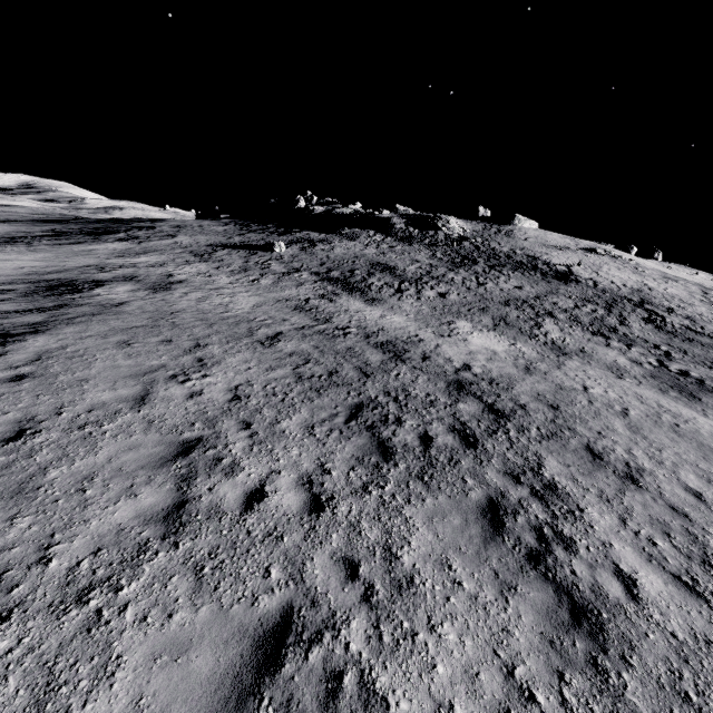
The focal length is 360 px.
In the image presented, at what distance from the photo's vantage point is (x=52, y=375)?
29.4ft

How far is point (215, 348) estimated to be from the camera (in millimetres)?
12094

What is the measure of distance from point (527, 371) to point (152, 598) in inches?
528

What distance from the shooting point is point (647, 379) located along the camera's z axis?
591 inches

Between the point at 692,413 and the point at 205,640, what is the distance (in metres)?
15.3

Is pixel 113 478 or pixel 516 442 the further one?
pixel 516 442

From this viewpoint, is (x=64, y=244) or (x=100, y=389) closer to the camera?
(x=100, y=389)

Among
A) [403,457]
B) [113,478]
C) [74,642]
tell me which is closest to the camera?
[74,642]

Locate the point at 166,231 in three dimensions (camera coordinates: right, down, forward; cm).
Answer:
(-2364, -1560, 4438)

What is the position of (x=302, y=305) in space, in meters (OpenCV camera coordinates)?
(-2.98, -2.80, 19.69)

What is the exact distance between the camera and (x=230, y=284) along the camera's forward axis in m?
23.0

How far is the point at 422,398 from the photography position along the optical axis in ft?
33.9

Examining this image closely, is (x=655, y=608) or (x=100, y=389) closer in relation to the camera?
(x=655, y=608)

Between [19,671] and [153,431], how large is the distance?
170 inches

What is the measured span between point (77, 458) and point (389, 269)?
28453mm

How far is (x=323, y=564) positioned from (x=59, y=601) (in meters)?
3.04

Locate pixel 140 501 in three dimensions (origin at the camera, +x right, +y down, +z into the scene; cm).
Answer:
(-334, 225, 552)

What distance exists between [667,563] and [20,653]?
28.5 ft

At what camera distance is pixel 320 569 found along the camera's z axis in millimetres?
4832

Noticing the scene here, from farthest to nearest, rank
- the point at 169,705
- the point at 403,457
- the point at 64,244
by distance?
the point at 64,244 > the point at 403,457 > the point at 169,705

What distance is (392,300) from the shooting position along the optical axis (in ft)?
76.8

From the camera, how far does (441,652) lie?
13.3 ft

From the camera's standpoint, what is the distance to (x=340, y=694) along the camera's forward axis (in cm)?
353
